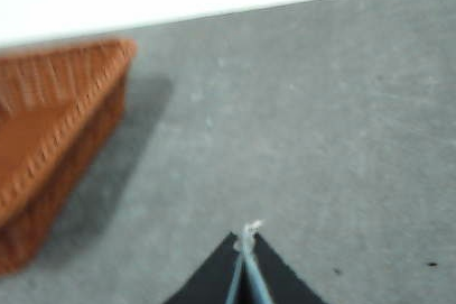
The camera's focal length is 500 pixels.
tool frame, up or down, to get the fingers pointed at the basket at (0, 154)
Down

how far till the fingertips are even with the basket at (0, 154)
~32.3 cm

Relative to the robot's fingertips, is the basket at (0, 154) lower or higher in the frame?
Higher

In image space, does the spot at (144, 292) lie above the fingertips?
No

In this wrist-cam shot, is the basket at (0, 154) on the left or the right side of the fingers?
Left

